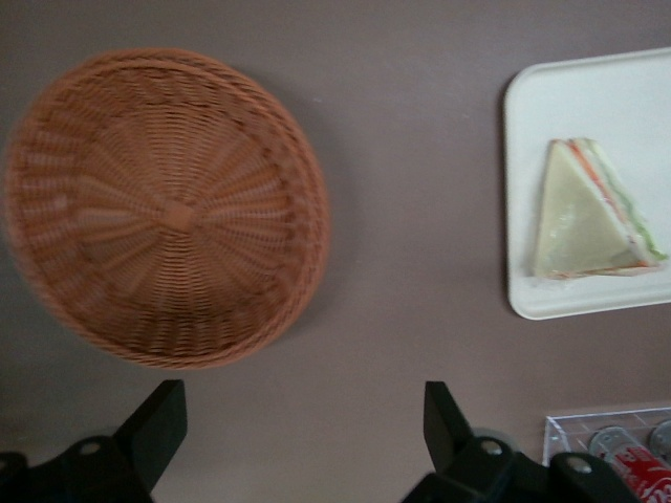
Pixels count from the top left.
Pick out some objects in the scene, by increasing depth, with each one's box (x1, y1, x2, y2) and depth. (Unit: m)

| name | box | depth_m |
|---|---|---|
| triangular sandwich | [534, 138, 667, 279] | 0.383 |
| brown wicker basket | [5, 49, 329, 369] | 0.401 |
| white tray | [505, 48, 671, 320] | 0.405 |
| red soda can | [589, 427, 671, 503] | 0.438 |

